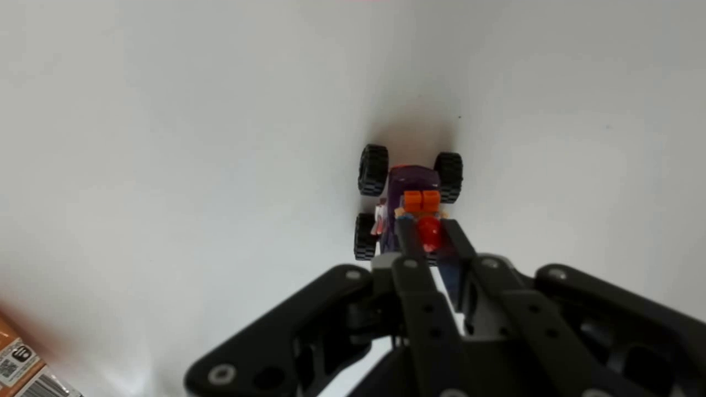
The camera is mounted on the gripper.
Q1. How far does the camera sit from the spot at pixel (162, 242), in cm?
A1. Somewhere near 25.5 centimetres.

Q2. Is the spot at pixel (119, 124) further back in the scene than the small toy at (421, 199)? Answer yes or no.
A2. Yes

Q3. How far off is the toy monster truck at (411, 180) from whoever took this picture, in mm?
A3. It's about 190 millimetres away.

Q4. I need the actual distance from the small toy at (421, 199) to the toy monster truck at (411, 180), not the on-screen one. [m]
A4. That's roughly 0.013 metres.

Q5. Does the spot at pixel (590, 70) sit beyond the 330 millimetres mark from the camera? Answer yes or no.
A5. No

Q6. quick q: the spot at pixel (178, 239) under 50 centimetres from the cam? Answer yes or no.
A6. Yes

